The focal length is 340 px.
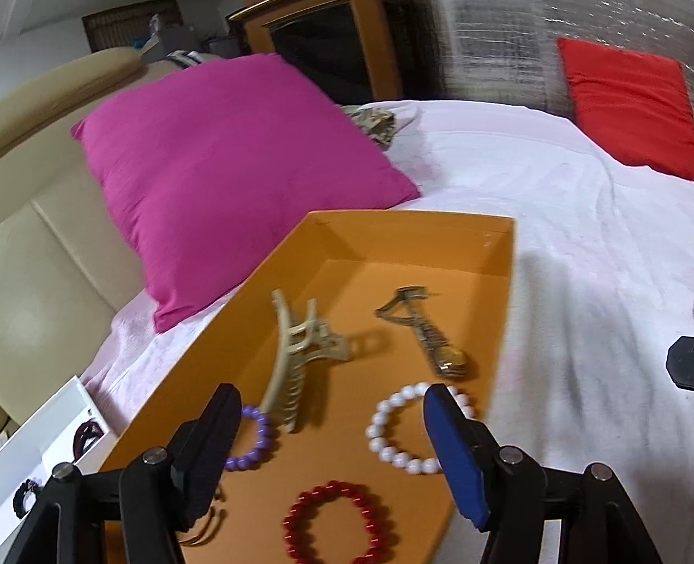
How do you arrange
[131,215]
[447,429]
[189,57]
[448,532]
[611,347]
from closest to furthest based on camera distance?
1. [447,429]
2. [448,532]
3. [611,347]
4. [131,215]
5. [189,57]

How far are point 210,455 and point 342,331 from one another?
0.651ft

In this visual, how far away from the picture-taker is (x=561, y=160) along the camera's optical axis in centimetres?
42.8

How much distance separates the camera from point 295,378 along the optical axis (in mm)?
228

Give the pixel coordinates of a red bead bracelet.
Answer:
[339, 532]

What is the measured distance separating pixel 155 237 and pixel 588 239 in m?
0.466

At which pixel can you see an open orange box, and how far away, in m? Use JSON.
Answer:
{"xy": [494, 256], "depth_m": 0.269}

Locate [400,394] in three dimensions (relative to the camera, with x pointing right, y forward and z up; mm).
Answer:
(35, 207, -72)

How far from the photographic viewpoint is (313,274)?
0.342 meters

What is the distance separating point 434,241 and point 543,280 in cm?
10.7

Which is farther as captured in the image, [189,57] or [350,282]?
[189,57]

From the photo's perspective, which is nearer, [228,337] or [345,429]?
[345,429]

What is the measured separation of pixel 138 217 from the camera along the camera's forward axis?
0.311 m

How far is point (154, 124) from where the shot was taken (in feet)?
1.059

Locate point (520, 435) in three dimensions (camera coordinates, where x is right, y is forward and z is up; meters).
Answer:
(0.107, 0.168, -0.090)

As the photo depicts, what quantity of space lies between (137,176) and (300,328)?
0.848 feet

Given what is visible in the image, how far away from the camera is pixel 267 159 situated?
35.7 centimetres

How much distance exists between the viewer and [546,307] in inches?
9.46

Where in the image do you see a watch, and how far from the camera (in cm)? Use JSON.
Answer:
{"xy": [431, 330], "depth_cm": 24.5}

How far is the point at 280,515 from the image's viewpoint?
163 mm
